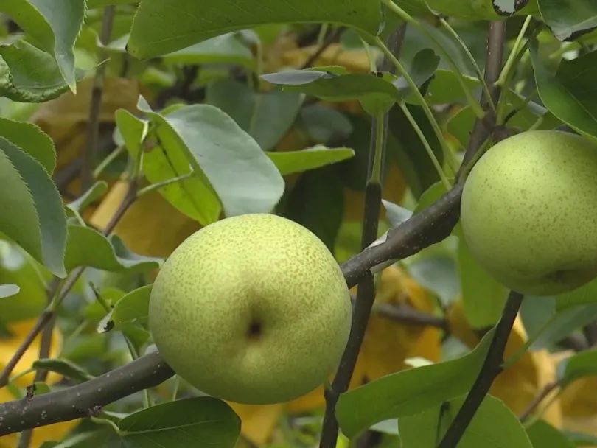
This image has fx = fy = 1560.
<question>Say how far the green pear at (250,309) is from point (530,222). Roughly is fine.</question>
<answer>4 in.</answer>
<question>In the actual world, point (16,201) is how far from point (547,152)? Roughly is fine.</question>
<answer>8 in.</answer>
<question>How far is the green pear at (250,309) from where the picture was taken? Roughly is fine.</question>
<answer>22 in.</answer>
<question>Work out how far point (530,222) is from the camera's viewpoint. Roughly is fine.</question>
<answer>22 in.</answer>
<question>Find out if point (547,152) is farther than 10 in from the camera
True or false?</question>
<answer>True.</answer>
<question>Distance of point (16,201) from the lens? Roughly is fine.</question>
<answer>22 in.</answer>
